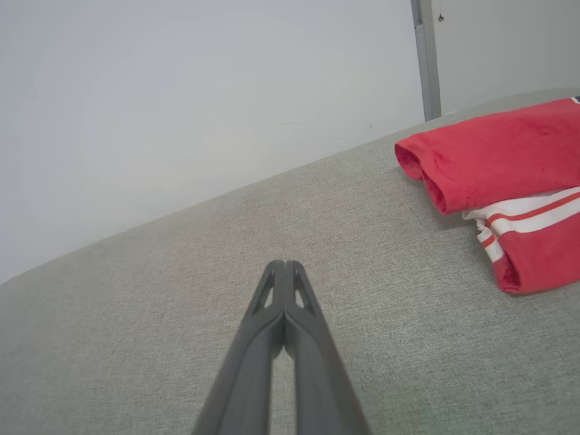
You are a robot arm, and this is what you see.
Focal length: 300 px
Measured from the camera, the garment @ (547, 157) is 207 mm away.
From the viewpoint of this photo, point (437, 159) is 246 mm away.
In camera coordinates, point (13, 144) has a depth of 562 mm.
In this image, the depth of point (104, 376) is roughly 235 mm.
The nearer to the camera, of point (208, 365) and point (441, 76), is point (208, 365).
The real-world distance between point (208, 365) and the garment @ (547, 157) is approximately 275 mm.
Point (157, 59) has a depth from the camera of 509 mm.
